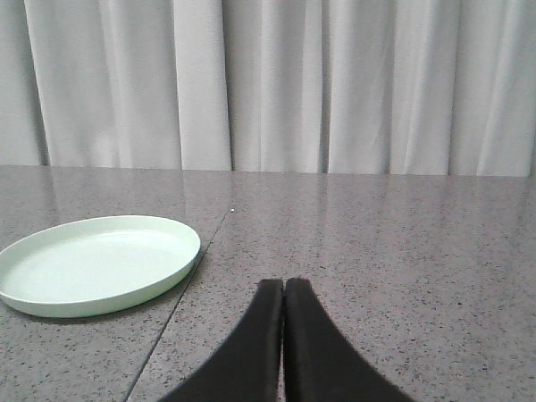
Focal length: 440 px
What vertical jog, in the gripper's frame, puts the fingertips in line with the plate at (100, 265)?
down: 14.8 cm
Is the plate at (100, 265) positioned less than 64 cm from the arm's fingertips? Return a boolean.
true
